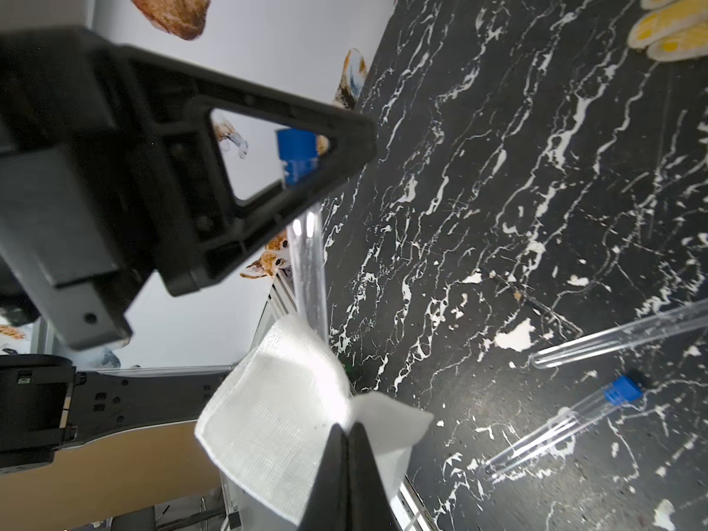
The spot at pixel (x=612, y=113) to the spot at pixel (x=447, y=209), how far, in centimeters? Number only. 17.2
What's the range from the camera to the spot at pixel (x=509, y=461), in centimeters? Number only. 28.9
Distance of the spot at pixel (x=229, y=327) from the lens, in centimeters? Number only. 74.1
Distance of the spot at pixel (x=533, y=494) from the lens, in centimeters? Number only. 27.1
